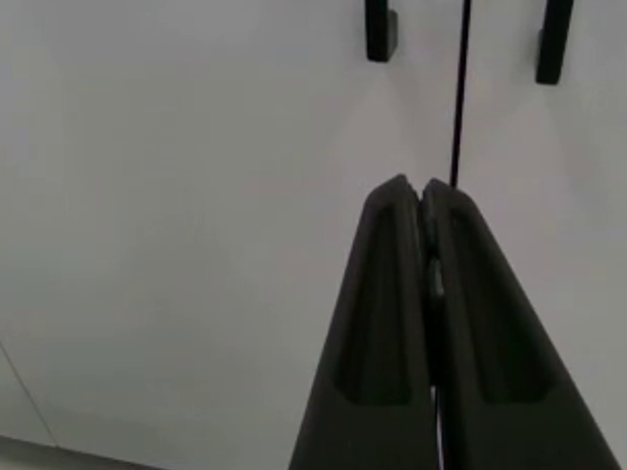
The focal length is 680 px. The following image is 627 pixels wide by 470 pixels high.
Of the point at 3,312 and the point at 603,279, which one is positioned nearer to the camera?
the point at 603,279

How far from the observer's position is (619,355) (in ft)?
1.321

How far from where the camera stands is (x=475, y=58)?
1.009 ft

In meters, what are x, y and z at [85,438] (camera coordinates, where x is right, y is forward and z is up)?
(-0.219, 0.682, -0.199)

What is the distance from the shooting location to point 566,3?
25.4 centimetres

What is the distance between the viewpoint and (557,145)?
12.65 inches

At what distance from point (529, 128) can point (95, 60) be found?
23.4 centimetres

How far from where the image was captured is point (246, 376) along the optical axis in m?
0.534

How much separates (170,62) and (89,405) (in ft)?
1.285

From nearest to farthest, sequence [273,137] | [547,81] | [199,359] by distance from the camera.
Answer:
[547,81] → [273,137] → [199,359]

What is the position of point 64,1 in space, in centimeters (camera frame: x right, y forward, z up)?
(-12.7, 35.6, 12.1)

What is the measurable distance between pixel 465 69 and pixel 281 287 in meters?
0.203

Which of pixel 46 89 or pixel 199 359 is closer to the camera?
pixel 46 89

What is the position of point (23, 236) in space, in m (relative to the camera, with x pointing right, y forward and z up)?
(-0.204, 0.498, -0.001)

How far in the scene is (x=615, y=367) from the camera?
410mm

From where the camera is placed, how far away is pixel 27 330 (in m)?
0.582

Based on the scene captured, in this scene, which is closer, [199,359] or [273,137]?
[273,137]

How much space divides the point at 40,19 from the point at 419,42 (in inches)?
8.05

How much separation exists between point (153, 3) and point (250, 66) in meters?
0.056

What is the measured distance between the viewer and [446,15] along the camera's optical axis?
30.0cm

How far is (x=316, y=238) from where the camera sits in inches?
16.31

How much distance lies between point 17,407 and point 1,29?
42.8cm

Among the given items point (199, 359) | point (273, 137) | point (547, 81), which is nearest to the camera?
point (547, 81)
